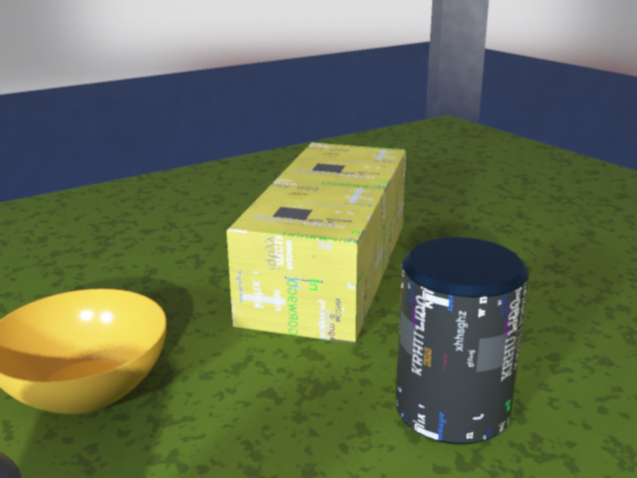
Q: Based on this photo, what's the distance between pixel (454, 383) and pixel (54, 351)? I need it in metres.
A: 0.287
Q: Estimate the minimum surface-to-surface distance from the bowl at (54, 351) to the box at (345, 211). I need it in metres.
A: 0.064
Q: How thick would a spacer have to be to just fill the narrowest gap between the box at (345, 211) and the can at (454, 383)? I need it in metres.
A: 0.064
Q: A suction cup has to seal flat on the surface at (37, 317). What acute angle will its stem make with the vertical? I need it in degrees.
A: 73
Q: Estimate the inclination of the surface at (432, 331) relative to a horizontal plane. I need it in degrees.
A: 90
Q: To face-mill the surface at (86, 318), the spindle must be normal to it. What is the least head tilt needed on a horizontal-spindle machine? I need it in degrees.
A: 29
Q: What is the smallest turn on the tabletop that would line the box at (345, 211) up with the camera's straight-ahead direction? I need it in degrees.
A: 15
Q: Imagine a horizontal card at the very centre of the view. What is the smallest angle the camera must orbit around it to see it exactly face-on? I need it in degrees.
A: 66
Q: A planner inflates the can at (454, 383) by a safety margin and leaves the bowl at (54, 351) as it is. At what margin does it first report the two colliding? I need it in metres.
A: 0.154
